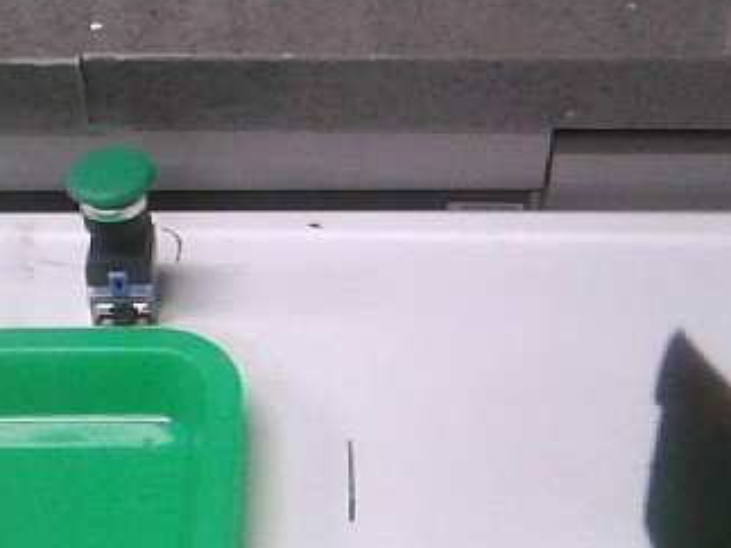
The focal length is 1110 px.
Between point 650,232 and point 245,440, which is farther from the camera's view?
point 650,232

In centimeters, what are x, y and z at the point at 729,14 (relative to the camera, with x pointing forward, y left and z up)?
(54.0, -17.2, 12.4)

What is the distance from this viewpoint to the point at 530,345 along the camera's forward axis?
50.2 centimetres

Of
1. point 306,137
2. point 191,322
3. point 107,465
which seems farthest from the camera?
point 306,137

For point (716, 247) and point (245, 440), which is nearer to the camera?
point (245, 440)

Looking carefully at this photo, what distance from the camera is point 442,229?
558 millimetres

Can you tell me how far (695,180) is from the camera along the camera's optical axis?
1.876ft

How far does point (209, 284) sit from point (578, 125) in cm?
18.9

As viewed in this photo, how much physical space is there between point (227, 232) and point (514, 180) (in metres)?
0.148

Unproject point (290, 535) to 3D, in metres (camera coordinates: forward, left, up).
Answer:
(0.424, 0.028, -0.096)

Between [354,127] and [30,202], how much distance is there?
176 millimetres

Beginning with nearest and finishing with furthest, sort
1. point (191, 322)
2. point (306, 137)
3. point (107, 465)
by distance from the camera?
point (107, 465) → point (191, 322) → point (306, 137)

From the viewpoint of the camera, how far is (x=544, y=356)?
1.629 ft

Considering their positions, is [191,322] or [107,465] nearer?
[107,465]

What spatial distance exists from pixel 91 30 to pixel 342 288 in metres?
0.171

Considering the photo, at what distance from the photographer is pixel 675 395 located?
115mm

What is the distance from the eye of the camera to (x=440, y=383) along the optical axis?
0.483 meters

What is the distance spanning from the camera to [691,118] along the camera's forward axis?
0.530m

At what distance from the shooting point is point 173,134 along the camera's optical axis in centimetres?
54.0

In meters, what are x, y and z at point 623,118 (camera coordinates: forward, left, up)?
(0.529, -0.120, 0.073)

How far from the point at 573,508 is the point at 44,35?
1.020ft

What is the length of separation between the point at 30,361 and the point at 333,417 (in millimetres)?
126

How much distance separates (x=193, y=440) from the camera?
0.446 metres
